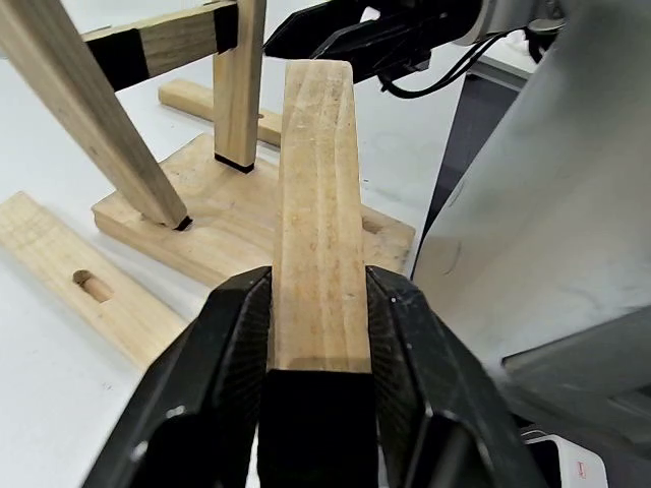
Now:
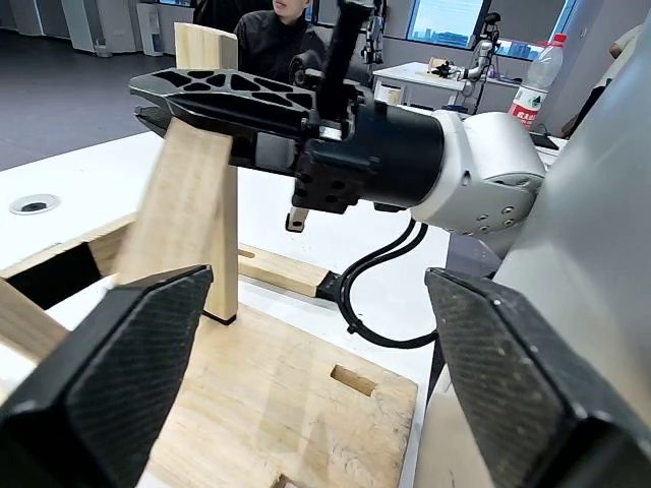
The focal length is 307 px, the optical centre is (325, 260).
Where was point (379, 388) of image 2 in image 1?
[384, 230]
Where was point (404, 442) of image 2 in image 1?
[402, 264]
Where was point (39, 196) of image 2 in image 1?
hidden
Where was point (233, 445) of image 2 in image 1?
[265, 257]
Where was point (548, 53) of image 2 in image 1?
out of view
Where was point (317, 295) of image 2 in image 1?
hidden
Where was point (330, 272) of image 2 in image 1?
hidden
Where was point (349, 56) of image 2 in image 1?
out of view
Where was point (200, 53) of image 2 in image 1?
out of view
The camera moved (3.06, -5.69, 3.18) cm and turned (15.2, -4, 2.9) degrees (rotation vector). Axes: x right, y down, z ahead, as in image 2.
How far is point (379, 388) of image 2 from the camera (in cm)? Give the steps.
Match in image 1: (384, 230)
Lens distortion: small
With the camera's turn undone = (384, 230) rotated by (-15.2, 4, -2.9) degrees = (408, 309)
Shift in y = 309 - 388 = -79 px
Pixels from centre = 309 - 260 = 49 px
Depth = (focal length · move down - pixels from centre · move ahead) / shift = (307 · (-5.69) - 49 · 3.18) / (-79) = (-1746.83 - 155.82) / (-79) = -1902.65 / (-79) = 24.1 cm
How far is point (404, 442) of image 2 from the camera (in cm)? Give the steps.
Match in image 1: (402, 264)
Lens distortion: small
With the camera's turn undone = (402, 264) rotated by (-15.2, 4, -2.9) degrees = (431, 344)
Shift in y = 344 - 442 = -98 px
Pixels from centre = 344 - 260 = 84 px
Depth = (focal length · move down - pixels from centre · move ahead) / shift = (307 · (-5.69) - 84 · 3.18) / (-98) = (-1746.83 - 267.12) / (-98) = -2013.95 / (-98) = 20.6 cm
